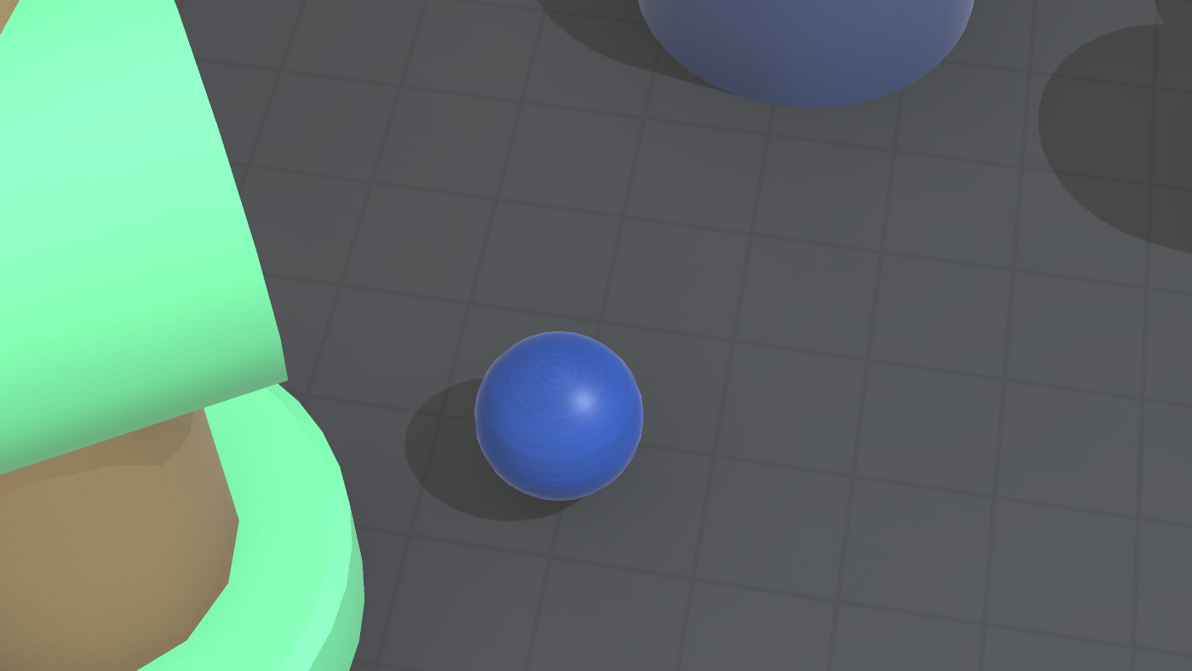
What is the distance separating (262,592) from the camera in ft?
1.47

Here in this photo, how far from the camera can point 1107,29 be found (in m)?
0.58

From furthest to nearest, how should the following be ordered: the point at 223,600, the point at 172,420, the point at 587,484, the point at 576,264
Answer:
1. the point at 576,264
2. the point at 587,484
3. the point at 223,600
4. the point at 172,420

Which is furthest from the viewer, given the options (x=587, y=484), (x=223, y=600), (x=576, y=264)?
(x=576, y=264)

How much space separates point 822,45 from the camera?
0.55 meters

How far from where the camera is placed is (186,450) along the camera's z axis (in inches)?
15.93

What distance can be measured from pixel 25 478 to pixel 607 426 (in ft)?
0.49

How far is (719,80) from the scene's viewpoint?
0.57 meters

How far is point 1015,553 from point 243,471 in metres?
0.18

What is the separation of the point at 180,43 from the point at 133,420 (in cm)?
6.8

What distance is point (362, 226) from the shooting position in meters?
0.55

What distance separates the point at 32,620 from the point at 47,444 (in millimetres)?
74

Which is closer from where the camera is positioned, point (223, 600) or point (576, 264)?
point (223, 600)

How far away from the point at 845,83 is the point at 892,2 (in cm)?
3.0

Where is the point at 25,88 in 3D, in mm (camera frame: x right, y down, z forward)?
(-88, -38, 319)

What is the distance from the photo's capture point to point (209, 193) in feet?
1.07

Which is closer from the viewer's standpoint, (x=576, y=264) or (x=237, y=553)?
(x=237, y=553)

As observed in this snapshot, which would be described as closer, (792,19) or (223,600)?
(223,600)

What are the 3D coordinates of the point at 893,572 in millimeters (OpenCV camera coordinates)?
(70, 56, 487)

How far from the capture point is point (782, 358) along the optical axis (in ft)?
1.71

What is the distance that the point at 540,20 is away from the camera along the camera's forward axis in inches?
23.05

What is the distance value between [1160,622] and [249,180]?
0.26 metres

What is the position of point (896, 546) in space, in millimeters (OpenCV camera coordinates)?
(71, 50, 491)
